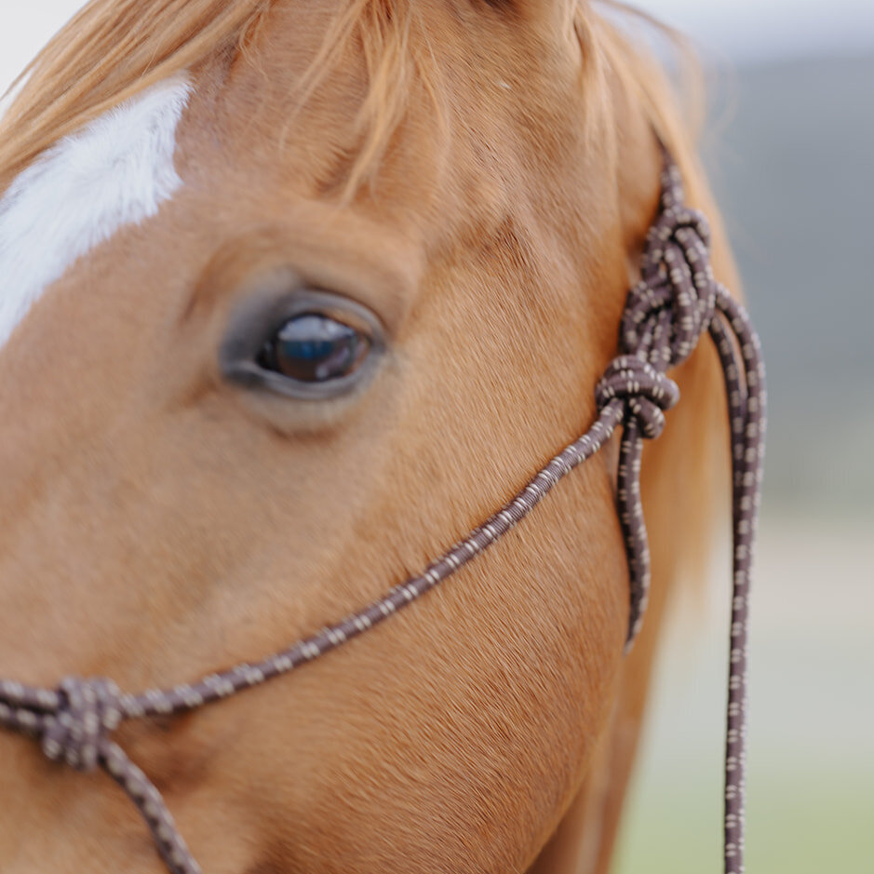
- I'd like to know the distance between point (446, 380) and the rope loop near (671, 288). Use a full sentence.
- The rope loop near (671, 288) lies at a distance from point (446, 380) of about 13.1 cm.
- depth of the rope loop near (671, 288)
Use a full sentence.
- The range from the camera to the rope loop near (671, 288) is 67.3 cm.
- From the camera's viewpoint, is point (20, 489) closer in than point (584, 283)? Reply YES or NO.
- YES
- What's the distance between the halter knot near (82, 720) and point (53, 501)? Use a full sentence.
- A straight line from the halter knot near (82, 720) to point (53, 501) would be 7.3 cm long.
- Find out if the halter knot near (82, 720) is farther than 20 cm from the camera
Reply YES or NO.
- YES
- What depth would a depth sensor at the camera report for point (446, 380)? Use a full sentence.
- In this image, the depth of point (446, 380) is roughly 58.9 cm.
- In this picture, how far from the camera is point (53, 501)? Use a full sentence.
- Measured from the camera, point (53, 501) is 53.3 cm away.
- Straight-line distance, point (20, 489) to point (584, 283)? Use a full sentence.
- The Euclidean distance from point (20, 489) to point (584, 283) measures 24.1 cm.
